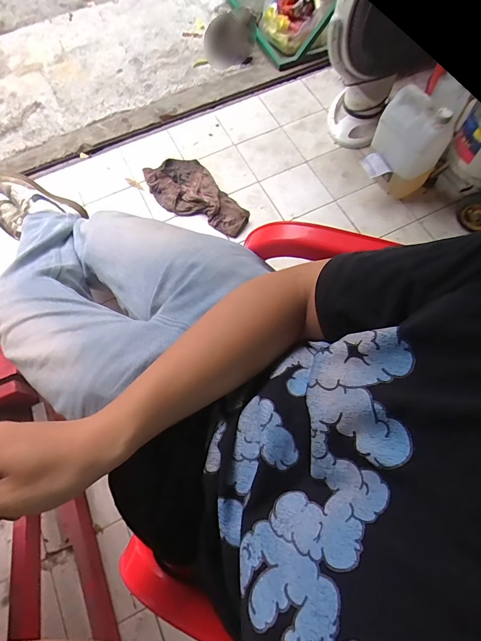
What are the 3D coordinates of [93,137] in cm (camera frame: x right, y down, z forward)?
(-60.3, -74.8, 147.0)

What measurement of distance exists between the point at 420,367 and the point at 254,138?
1353 millimetres

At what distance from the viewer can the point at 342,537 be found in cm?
24.9

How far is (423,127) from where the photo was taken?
1.003 meters

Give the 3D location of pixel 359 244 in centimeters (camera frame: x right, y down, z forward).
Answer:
(16.9, -10.8, 51.0)

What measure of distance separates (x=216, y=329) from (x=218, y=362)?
3.1 cm

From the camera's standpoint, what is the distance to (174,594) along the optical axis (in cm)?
38.4

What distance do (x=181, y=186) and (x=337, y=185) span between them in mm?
564

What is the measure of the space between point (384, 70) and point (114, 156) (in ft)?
3.190

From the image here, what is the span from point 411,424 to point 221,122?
1492mm

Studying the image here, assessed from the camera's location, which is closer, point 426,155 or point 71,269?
point 71,269

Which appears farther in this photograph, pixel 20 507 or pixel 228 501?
pixel 228 501

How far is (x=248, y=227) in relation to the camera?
4.067 ft

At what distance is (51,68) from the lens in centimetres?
175.3

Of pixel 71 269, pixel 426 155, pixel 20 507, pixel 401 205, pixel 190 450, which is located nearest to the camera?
pixel 20 507

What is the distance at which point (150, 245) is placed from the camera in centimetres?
56.6

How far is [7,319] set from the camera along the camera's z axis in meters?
0.582

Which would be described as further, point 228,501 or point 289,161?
point 289,161

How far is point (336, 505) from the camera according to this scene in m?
0.279

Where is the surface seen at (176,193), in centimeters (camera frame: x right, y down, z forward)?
(-22.5, -44.3, 125.6)

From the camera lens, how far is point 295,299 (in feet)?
1.238

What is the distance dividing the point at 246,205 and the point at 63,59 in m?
1.342

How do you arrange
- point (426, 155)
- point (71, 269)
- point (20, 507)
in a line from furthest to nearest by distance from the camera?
point (426, 155), point (71, 269), point (20, 507)
